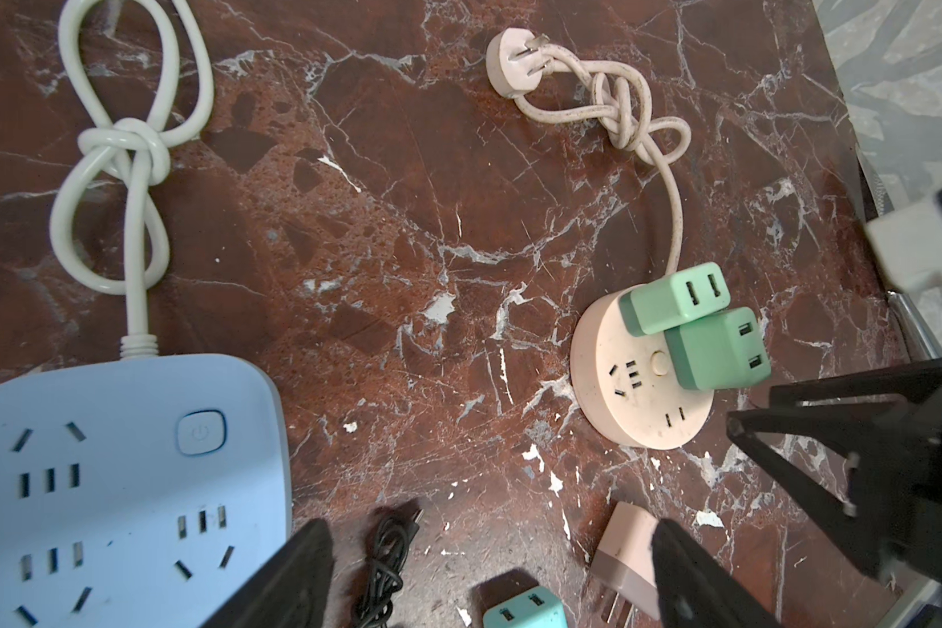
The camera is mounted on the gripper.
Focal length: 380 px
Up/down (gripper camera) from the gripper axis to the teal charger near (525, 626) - down
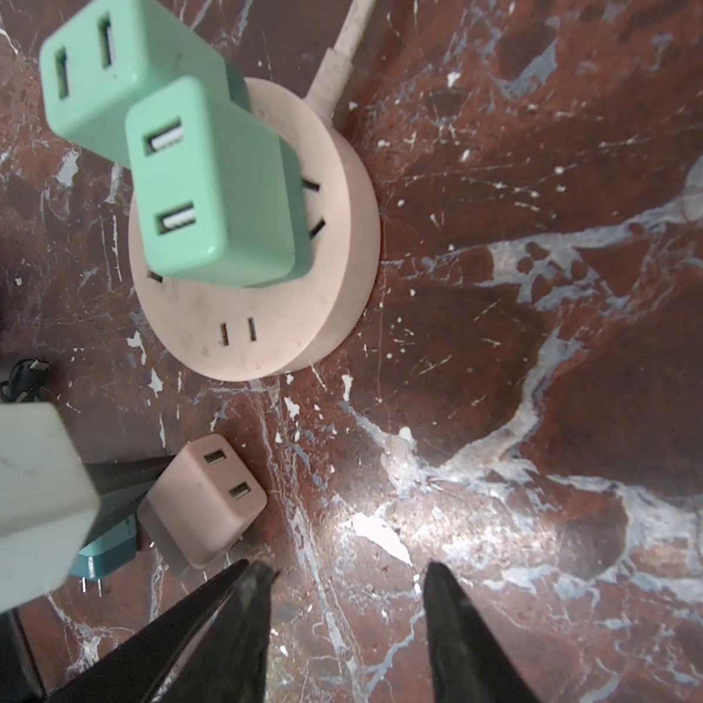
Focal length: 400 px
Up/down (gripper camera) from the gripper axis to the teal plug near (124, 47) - up
